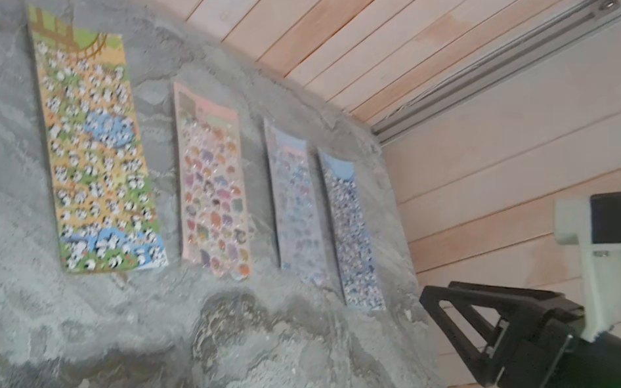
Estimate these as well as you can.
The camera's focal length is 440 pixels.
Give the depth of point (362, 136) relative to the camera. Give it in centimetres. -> 81.3 cm
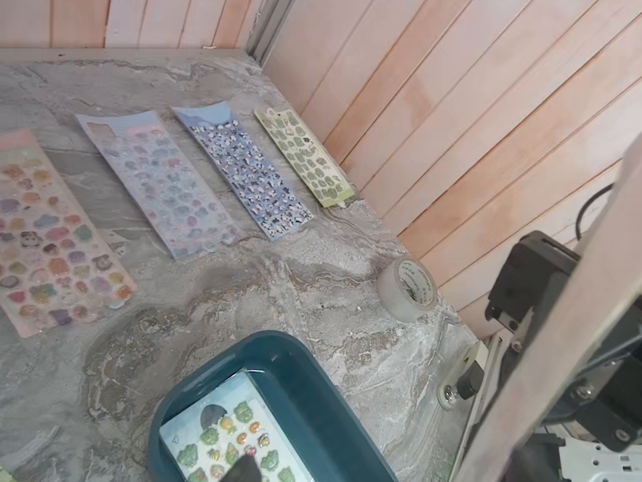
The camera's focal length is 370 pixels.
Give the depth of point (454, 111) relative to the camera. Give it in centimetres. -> 62.0 cm
